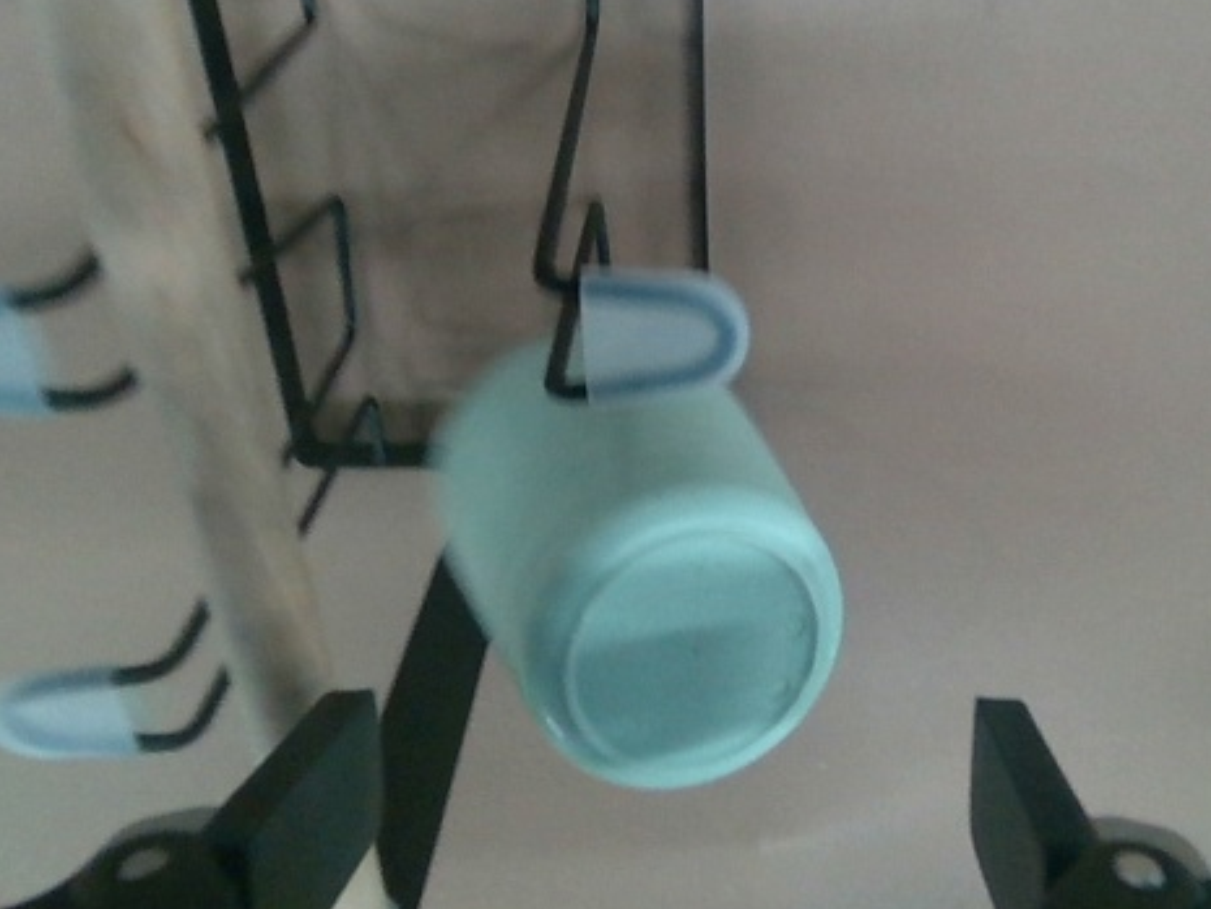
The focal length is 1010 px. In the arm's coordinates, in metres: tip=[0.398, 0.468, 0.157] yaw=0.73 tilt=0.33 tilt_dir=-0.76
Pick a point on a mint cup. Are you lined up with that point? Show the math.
Mint cup: at (644, 597)
Going straight down, the gripper lands at: (689, 568)
Offset right in the image: about -0.008 m
Offset up in the image: about -0.005 m
Image right, in the arm's axes = (cos(yaw), sin(yaw)) = (cos(0.73), sin(0.73)) = (0.745, 0.667)
Image up, in the arm's axes = (-sin(yaw), cos(yaw)) = (-0.667, 0.745)
Move = offset right * image right + offset up * image up = -0.008 * (0.745, 0.667) + (-0.005) * (-0.667, 0.745) = (-0.003, -0.009) m
New position = tip + move = (0.398, 0.468) + (-0.003, -0.009) = (0.395, 0.459) m
Length of the move = sqrt((-0.003)^2 + (-0.009)^2) = 0.009 m
Lined up (within 0.02 m)? 0.009 < 0.02, so yes
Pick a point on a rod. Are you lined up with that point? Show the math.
Rod: at (149, 300)
Going straight down, the gripper lands at: (689, 568)
Offset right in the image: about -0.059 m
Offset up in the image: about 0.081 m
Image right, in the arm's axes = (cos(yaw), sin(yaw)) = (cos(0.73), sin(0.73)) = (0.745, 0.667)
Image up, in the arm's axes = (-sin(yaw), cos(yaw)) = (-0.667, 0.745)
Move = offset right * image right + offset up * image up = -0.059 * (0.745, 0.667) + 0.081 * (-0.667, 0.745) = (-0.098, 0.021) m
New position = tip + move = (0.398, 0.468) + (-0.098, 0.021) = (0.300, 0.489) m
Length of the move = sqrt((-0.098)^2 + 0.021^2) = 0.100 m
Lined up (within 0.02 m)? 0.100 >= 0.02, so no
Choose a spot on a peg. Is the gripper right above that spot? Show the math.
Peg: at (654, 332)
Going straight down, the gripper lands at: (689, 568)
Offset right in the image: about -0.002 m
Offset up in the image: about 0.064 m
Image right, in the arm's axes = (cos(yaw), sin(yaw)) = (cos(0.73), sin(0.73)) = (0.745, 0.667)
Image up, in the arm's axes = (-sin(yaw), cos(yaw)) = (-0.667, 0.745)
Move = offset right * image right + offset up * image up = -0.002 * (0.745, 0.667) + 0.064 * (-0.667, 0.745) = (-0.044, 0.046) m
New position = tip + move = (0.398, 0.468) + (-0.044, 0.046) = (0.354, 0.514) m
Length of the move = sqrt((-0.044)^2 + 0.046^2) = 0.064 m
Lined up (within 0.02 m)? 0.064 >= 0.02, so no
